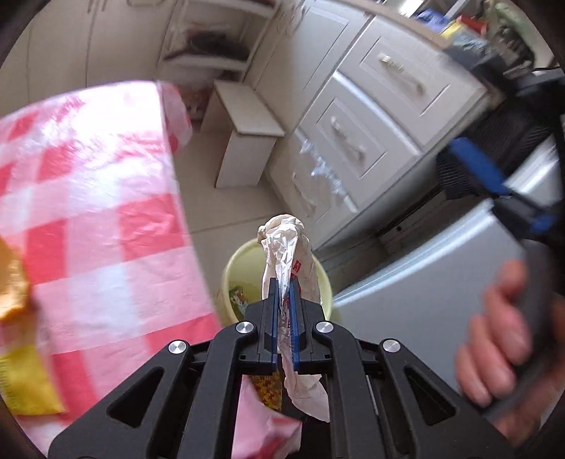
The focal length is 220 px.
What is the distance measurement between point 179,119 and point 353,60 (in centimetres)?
46.7

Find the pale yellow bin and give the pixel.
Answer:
[231,265]

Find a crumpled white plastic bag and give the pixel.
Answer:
[287,247]

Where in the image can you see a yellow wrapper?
[25,381]

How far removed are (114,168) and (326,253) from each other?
773 millimetres

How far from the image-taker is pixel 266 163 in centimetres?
79.1

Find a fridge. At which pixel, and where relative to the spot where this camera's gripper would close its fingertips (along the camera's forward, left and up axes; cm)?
(424, 282), offset (15.9, -23.2, -5.2)

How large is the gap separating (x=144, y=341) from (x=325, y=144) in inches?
23.24

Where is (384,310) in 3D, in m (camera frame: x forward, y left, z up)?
(0.360, -0.196, -0.155)

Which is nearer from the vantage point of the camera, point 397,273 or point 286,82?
point 397,273

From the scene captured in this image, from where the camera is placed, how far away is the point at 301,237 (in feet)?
0.522

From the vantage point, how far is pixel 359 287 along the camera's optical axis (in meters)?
0.484

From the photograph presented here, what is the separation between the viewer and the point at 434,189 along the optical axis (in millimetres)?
771

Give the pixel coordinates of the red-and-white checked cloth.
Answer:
(88, 198)

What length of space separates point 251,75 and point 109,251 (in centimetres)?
91.9

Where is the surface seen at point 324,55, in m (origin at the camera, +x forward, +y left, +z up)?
(0.475, -0.126, 0.508)

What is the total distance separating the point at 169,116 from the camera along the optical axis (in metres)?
0.391

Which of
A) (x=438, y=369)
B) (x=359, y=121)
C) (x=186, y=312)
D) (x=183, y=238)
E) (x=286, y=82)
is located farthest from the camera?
(x=286, y=82)

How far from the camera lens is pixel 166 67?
59.0 centimetres

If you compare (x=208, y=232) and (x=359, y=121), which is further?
(x=208, y=232)

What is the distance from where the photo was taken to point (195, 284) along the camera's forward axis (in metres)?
0.148

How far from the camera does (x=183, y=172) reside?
714mm
